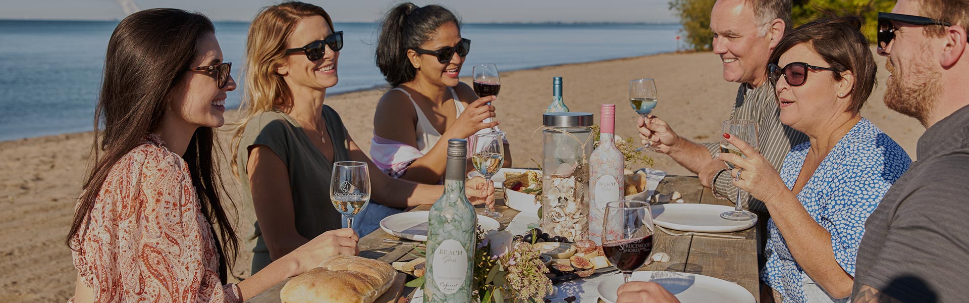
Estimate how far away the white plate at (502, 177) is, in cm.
379.1
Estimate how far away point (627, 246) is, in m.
1.918
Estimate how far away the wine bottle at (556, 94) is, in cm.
371.5
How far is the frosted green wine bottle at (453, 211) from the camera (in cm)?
162.4
